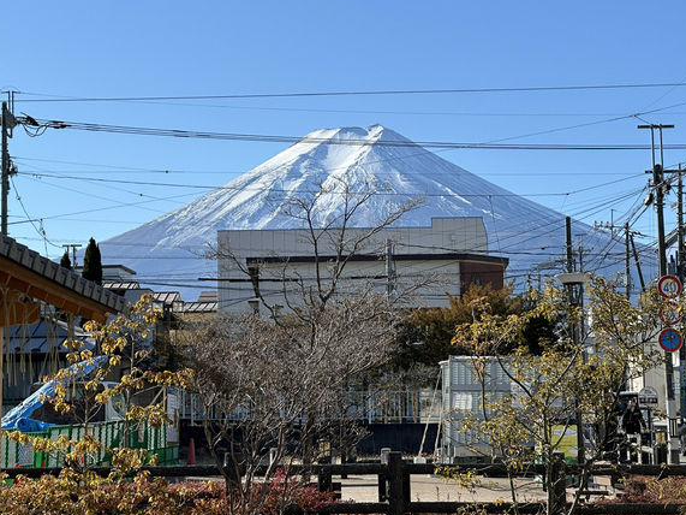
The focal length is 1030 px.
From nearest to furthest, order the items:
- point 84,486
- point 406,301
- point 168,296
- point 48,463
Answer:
point 84,486, point 48,463, point 406,301, point 168,296

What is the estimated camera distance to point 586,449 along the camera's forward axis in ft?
71.7

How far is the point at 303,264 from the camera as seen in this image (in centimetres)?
5509

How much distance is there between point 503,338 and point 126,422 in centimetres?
362

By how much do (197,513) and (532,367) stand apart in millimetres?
3852

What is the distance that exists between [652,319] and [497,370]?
1619 centimetres

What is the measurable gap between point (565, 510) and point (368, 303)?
16.7m

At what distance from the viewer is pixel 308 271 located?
5509 cm

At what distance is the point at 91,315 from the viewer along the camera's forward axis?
7769 mm

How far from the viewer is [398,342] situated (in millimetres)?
40132

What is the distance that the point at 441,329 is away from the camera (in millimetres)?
42048

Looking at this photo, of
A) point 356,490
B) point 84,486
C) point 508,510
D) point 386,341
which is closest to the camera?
point 84,486

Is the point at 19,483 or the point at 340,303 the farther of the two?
the point at 340,303

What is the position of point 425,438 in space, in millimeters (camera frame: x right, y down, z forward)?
(2694, 5876, 33685)

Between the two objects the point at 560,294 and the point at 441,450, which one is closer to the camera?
the point at 560,294

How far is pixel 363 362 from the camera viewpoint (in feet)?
79.6

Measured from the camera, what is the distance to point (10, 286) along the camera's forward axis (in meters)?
6.95

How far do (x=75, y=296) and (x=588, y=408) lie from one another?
5.17 meters

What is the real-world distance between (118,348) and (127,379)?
1.14 m

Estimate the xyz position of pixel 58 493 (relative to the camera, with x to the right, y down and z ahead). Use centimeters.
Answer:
(-249, 206, 904)

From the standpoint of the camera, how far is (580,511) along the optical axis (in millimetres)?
10981

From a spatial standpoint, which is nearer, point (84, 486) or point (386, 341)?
point (84, 486)

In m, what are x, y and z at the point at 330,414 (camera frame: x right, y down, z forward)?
(-0.29, 3.81, 25.15)
